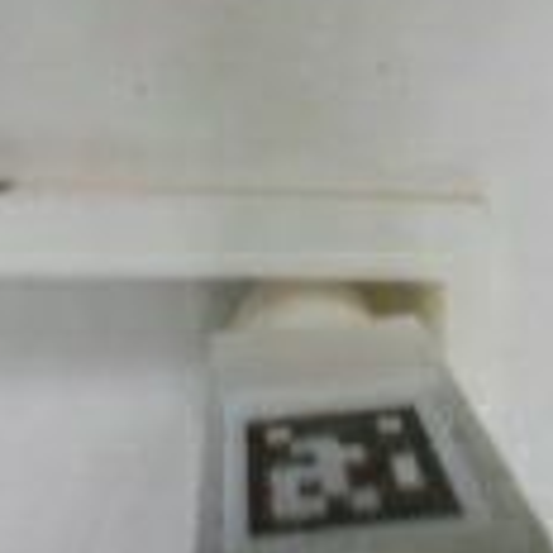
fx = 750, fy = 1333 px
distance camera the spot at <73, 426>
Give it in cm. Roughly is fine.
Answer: 14
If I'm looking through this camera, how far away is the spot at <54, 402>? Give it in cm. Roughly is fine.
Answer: 14
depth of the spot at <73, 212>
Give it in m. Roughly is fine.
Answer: 0.12
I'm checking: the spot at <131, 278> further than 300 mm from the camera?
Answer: Nope
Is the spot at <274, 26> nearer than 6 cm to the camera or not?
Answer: Nope
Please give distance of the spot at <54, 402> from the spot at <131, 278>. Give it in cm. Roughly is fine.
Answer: 2
